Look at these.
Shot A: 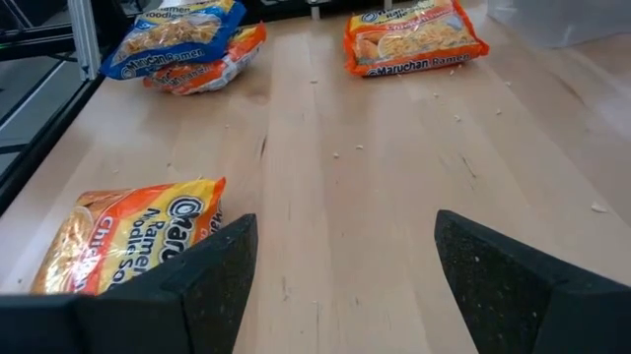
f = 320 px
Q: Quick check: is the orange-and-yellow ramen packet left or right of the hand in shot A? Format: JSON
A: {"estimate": "right"}
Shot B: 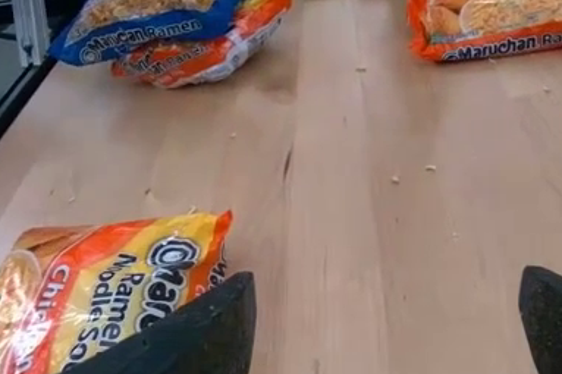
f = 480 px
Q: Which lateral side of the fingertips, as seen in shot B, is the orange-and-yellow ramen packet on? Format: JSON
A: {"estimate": "left"}
